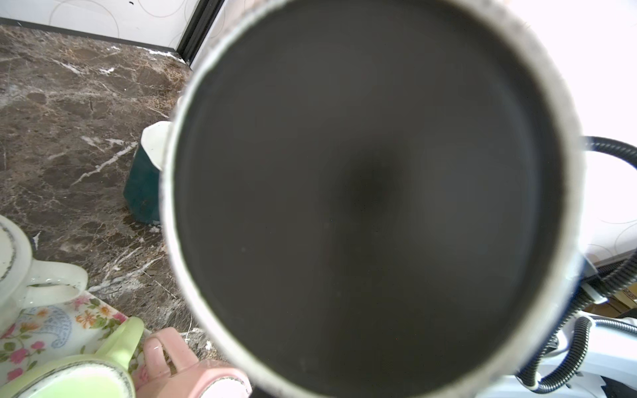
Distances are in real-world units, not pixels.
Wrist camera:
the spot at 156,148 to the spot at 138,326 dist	15.4 cm
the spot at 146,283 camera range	25.8 cm
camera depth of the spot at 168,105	42.2 cm
